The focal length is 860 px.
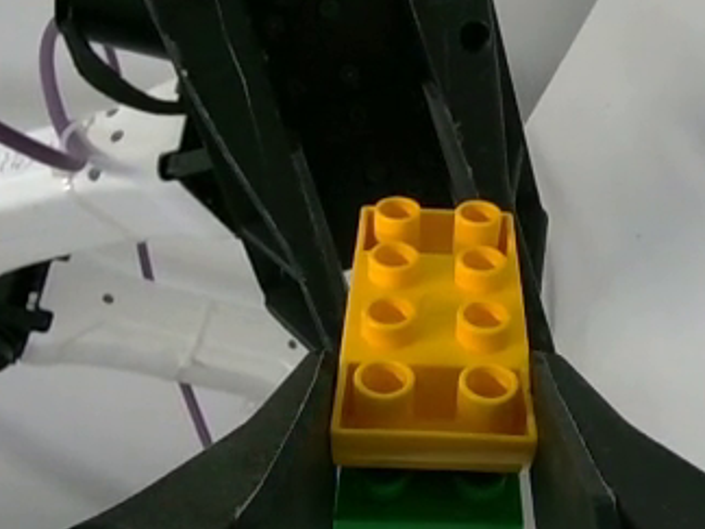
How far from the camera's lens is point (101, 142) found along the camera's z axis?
1.336 ft

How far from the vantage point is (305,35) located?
22.4 cm

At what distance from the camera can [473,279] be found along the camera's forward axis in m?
0.152

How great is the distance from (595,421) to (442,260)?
62 millimetres

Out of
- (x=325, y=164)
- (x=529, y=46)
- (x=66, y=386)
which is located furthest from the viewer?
(x=66, y=386)

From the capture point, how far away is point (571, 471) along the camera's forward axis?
0.096 m

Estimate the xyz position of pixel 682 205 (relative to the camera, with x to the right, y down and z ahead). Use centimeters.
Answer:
(21.6, -3.8, 54.0)

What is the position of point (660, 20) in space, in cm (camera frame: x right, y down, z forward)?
(23.1, -18.3, 61.7)

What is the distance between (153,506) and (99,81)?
0.272 metres

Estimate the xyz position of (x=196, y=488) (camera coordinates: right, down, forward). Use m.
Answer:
(-0.015, 0.023, 0.089)

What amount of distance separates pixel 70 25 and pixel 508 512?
0.236m

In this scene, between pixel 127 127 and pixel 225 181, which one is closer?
pixel 225 181

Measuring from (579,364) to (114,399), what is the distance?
2.356 ft

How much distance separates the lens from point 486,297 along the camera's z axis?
0.497 ft

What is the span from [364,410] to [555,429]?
0.032 metres

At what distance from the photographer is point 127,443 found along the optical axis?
120.4cm

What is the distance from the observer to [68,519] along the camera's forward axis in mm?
1316

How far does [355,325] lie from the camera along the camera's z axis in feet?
0.478

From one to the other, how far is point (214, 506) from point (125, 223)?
352 mm

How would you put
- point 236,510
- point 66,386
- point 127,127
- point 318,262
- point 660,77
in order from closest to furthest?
point 236,510 < point 318,262 < point 127,127 < point 660,77 < point 66,386

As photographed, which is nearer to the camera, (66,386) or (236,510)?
(236,510)

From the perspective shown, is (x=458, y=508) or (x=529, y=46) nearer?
(x=458, y=508)

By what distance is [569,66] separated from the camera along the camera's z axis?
73.7cm
